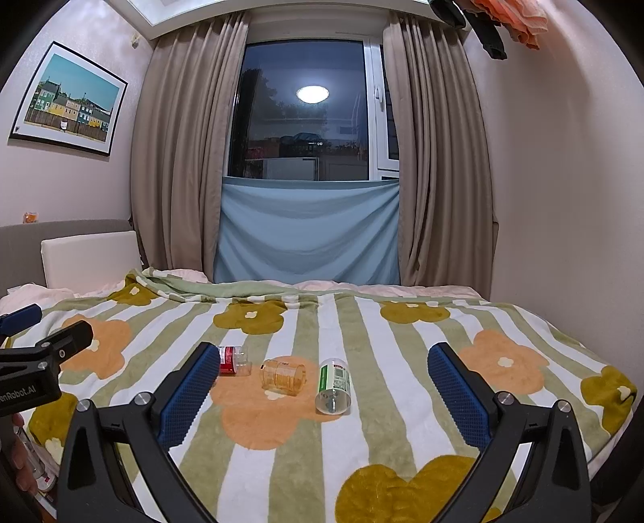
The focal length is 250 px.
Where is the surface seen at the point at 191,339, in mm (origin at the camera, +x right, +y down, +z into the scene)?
(-374, 185, 623)

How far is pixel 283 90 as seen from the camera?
125.4 centimetres

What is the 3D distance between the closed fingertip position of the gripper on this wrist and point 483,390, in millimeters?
84

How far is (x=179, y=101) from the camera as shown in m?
0.99

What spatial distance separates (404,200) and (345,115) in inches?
26.17

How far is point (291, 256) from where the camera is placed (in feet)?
4.56

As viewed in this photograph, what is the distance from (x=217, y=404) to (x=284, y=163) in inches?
52.20

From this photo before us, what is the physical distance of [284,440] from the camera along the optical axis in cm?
32.4

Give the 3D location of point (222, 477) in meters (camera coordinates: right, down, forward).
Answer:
(-0.137, 0.278, 0.233)

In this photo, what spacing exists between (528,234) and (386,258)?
826mm

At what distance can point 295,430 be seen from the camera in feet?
1.14

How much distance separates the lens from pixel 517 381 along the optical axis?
1.293 ft

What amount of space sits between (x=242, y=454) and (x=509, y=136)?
1.58 metres

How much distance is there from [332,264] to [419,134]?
0.88 meters

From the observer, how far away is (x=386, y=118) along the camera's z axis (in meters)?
1.25

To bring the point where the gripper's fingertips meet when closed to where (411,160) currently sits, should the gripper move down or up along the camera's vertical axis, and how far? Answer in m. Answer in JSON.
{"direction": "up", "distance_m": 0.632}

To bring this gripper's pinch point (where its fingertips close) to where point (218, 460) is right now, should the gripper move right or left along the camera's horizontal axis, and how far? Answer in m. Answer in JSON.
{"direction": "left", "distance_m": 0.153}

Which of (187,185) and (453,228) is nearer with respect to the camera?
(187,185)

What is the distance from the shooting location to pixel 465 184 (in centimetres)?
116.2

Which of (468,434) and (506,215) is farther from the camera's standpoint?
(506,215)

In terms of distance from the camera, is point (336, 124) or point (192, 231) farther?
point (336, 124)

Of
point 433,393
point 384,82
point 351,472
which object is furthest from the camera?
point 384,82

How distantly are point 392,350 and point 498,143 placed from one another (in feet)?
4.17

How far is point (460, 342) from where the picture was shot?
588 millimetres

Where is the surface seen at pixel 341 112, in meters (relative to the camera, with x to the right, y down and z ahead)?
(0.116, -1.001, 1.290)

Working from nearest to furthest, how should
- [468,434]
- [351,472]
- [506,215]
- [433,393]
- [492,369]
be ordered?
[468,434] < [351,472] < [433,393] < [492,369] < [506,215]

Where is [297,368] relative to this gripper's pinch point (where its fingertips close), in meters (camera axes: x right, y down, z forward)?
(-0.049, 0.144, 0.325)
